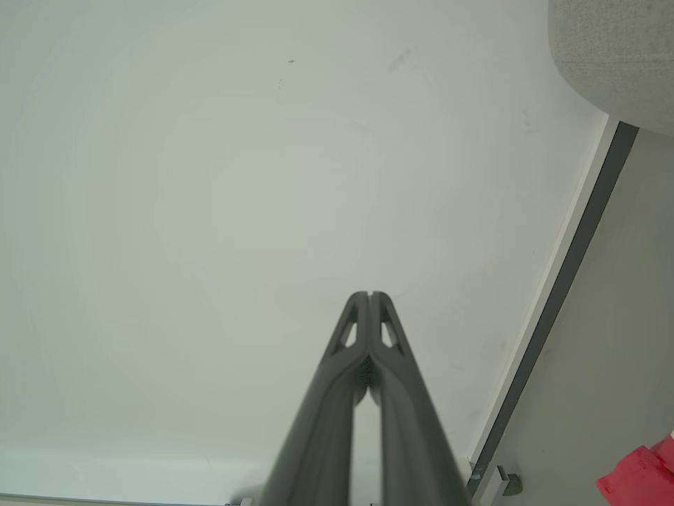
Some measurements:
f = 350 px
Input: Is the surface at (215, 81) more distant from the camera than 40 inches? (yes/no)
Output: No.
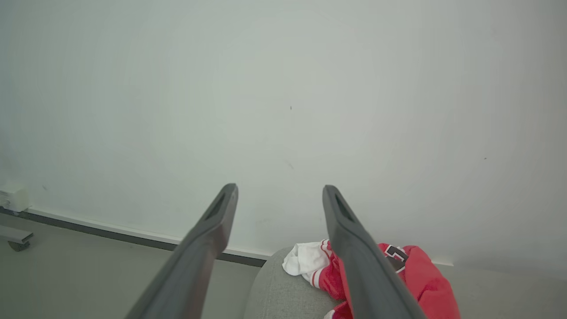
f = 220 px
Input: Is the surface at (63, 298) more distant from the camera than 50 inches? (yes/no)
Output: No.
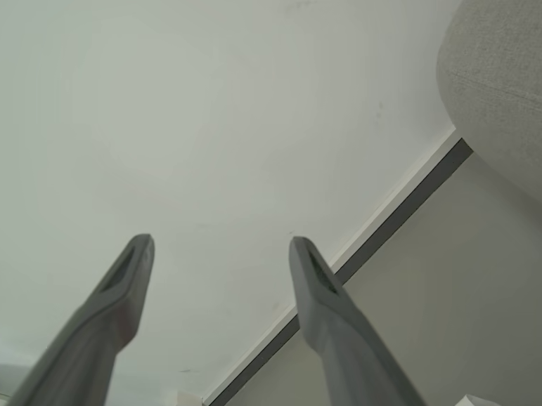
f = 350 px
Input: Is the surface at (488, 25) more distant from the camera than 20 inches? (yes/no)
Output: No.
